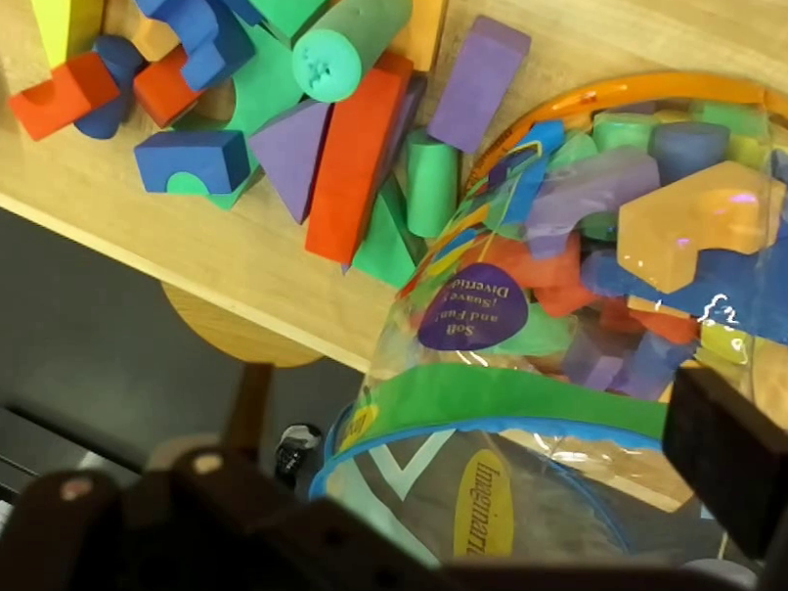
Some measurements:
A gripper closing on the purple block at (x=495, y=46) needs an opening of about 0.038m.
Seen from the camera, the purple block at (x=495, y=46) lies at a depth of 0.453m.
